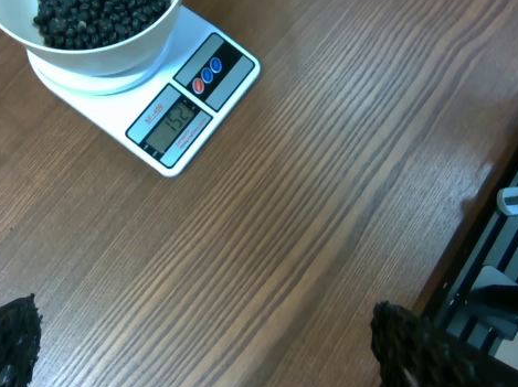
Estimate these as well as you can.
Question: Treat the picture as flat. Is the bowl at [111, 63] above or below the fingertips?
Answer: above

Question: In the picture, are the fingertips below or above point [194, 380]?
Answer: above

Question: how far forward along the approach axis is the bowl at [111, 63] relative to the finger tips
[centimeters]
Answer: 22.9 centimeters

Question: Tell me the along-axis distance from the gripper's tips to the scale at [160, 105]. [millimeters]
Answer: 269 millimeters

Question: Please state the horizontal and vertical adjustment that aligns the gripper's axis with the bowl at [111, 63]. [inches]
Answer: 3.2 inches to the left, 1.6 inches up

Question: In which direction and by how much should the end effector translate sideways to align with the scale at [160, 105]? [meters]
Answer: 0.050 meters to the left

